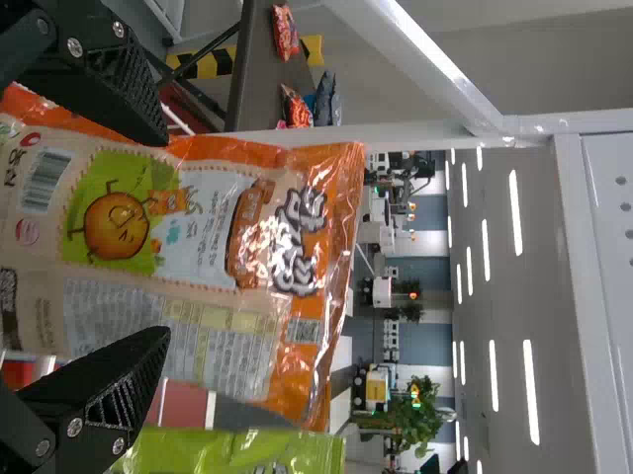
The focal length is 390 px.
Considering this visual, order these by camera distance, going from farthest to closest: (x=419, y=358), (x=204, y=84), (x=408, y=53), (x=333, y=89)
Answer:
1. (x=419, y=358)
2. (x=204, y=84)
3. (x=333, y=89)
4. (x=408, y=53)

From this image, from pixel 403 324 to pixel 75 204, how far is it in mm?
7951

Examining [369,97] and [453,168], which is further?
[453,168]

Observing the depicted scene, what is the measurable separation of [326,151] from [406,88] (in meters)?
1.887

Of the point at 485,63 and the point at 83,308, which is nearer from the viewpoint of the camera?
the point at 83,308

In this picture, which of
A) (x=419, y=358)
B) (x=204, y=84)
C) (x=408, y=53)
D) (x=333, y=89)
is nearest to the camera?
(x=408, y=53)

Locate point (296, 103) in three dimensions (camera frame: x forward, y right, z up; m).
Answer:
(1.333, -0.084, 0.452)

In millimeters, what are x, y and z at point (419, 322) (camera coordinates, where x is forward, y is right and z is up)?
(7663, 1945, -1733)

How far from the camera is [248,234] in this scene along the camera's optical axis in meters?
0.203

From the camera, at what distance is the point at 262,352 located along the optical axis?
20.6 cm

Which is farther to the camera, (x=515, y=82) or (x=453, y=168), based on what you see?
(x=453, y=168)

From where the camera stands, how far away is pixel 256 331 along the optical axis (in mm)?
204

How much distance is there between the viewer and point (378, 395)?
7.049 meters

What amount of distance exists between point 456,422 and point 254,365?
26.783 ft

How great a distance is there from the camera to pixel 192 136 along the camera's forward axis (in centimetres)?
22.7

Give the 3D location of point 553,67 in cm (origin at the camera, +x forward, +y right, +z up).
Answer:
(172.8, 104.0, 75.2)

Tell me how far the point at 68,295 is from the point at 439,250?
25.955 ft

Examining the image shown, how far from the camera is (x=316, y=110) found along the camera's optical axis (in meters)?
1.470

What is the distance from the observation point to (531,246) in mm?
4659

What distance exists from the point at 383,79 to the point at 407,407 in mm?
6571

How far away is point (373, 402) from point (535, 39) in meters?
6.667

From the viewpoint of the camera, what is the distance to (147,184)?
0.205 metres

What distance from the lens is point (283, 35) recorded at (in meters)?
1.291
